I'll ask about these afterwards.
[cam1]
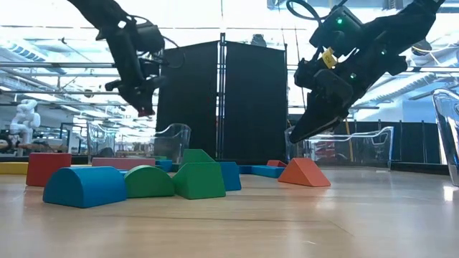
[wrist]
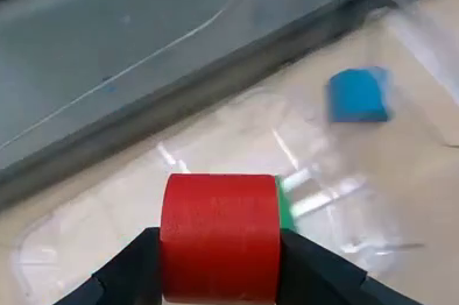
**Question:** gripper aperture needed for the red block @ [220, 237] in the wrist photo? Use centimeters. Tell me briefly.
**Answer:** Close to 2.9 cm.

